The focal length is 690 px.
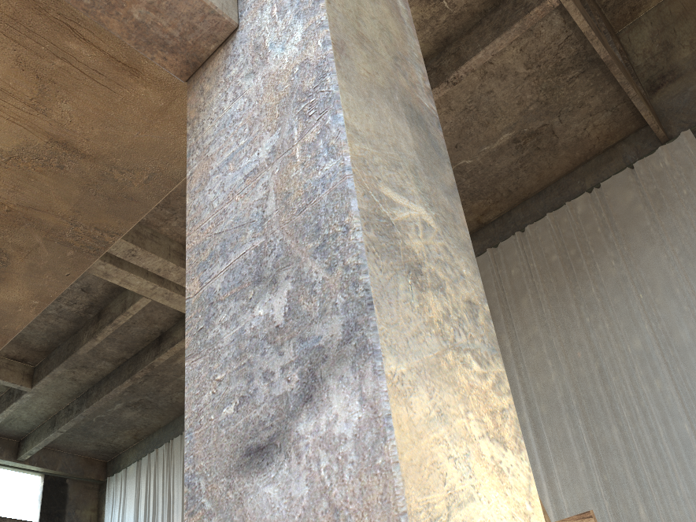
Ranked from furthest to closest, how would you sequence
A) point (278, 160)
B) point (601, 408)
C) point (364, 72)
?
point (601, 408) → point (364, 72) → point (278, 160)

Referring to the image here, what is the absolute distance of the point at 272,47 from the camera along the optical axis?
2453 millimetres

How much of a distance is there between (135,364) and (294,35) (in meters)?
13.8

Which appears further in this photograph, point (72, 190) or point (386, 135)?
point (72, 190)

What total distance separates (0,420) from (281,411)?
54.3 feet

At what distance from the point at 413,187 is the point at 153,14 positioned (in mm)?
1209

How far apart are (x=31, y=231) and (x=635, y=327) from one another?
860 cm

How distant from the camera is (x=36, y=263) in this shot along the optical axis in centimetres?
436

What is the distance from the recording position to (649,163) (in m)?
11.2

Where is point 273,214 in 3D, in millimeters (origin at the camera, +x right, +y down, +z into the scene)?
(-215, -131, 2038)

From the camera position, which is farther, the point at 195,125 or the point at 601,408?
the point at 601,408

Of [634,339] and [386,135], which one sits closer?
[386,135]

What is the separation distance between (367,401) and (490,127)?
410 inches

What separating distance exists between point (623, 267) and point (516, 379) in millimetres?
2373

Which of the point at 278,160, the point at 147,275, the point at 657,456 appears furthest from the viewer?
the point at 147,275

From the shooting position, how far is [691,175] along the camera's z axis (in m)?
10.6

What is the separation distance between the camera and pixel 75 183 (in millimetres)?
3901

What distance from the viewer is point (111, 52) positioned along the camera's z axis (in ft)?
10.9

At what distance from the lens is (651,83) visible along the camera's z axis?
1198cm

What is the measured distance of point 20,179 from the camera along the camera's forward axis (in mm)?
3832

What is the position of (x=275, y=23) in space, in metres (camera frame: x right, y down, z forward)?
(-0.25, -0.80, 2.50)

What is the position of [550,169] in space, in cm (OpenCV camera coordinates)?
(349, -154, 1224)

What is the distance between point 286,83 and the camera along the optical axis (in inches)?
90.1
